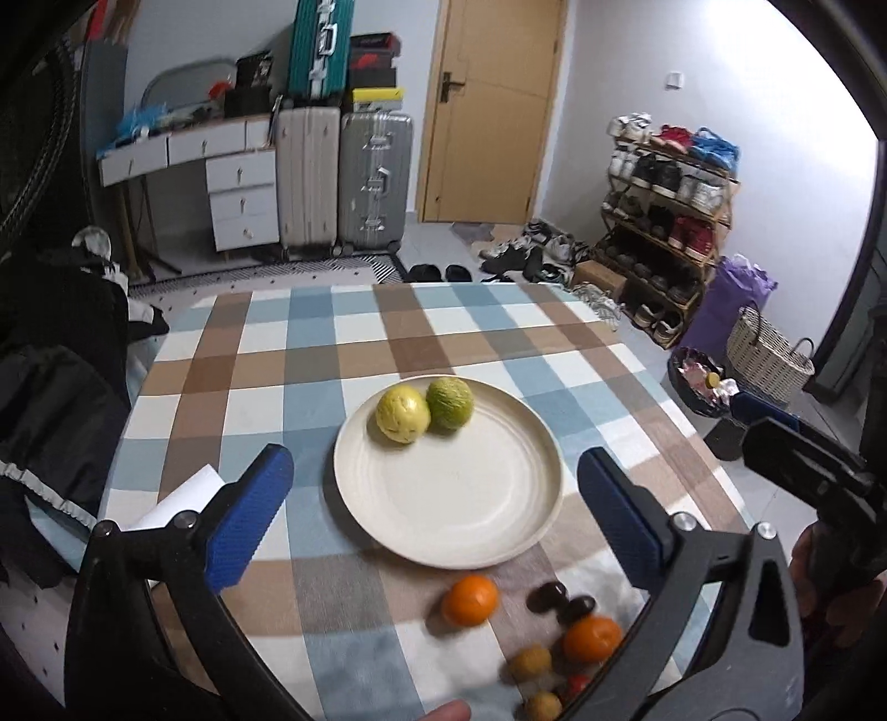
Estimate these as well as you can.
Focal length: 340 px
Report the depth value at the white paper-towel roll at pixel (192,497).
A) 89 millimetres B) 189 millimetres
B
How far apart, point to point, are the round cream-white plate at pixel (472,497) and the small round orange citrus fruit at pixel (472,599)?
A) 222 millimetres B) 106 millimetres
B
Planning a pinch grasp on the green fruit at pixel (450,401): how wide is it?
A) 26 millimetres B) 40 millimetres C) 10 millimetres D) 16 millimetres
B
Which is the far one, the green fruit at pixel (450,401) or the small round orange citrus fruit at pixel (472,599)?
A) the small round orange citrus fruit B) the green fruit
B
